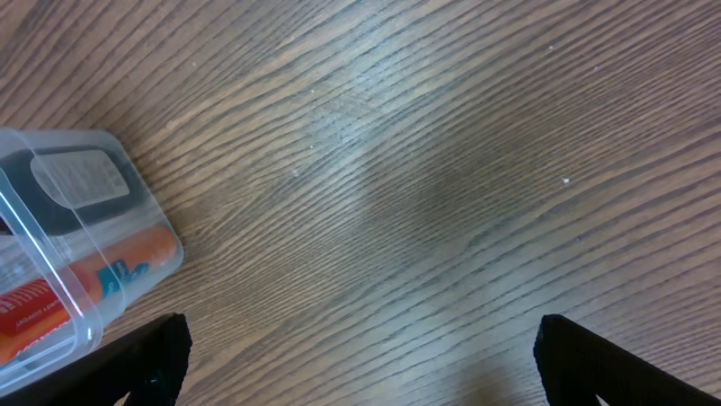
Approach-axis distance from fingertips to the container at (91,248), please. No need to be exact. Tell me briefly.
It's 4in.
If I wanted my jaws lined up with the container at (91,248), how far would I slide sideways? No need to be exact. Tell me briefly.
Looks like 6in left.
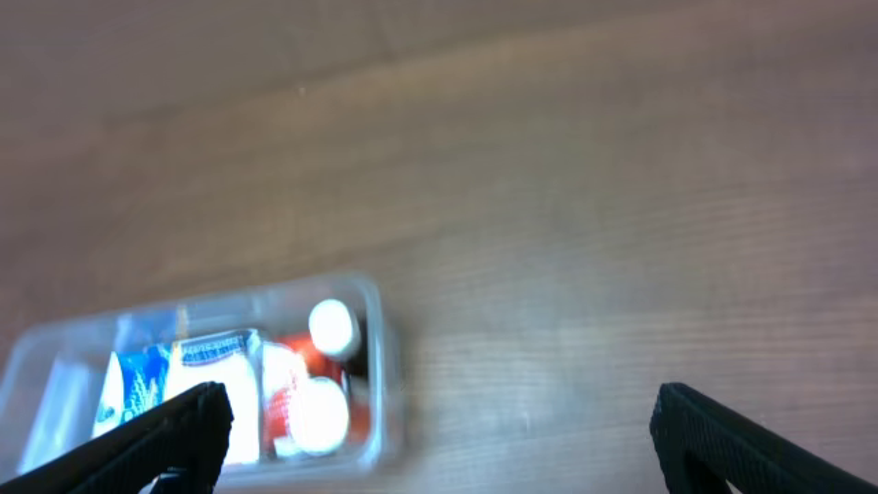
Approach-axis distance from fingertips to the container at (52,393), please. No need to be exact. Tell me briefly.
It's 9in.
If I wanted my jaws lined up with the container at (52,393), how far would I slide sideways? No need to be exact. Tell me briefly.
Looks like 13in left.
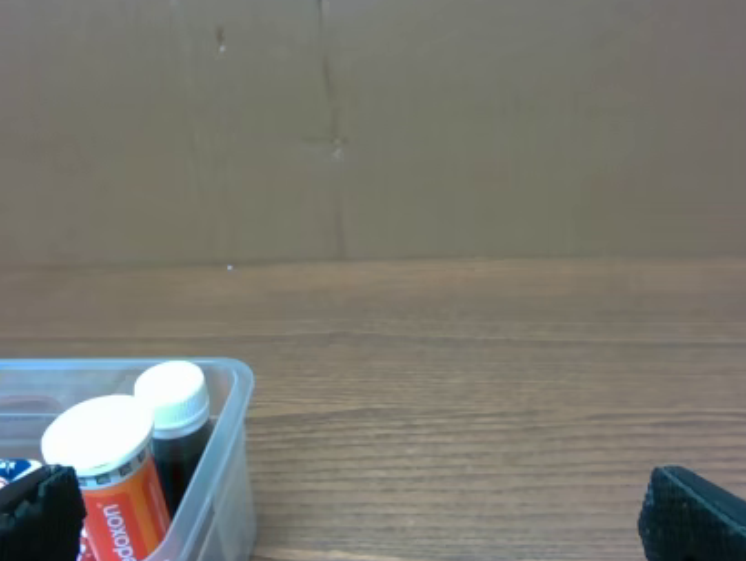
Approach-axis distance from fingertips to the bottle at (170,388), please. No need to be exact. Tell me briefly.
It's 5in.
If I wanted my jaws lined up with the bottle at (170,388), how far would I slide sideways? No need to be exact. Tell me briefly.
Looks like 3in left.
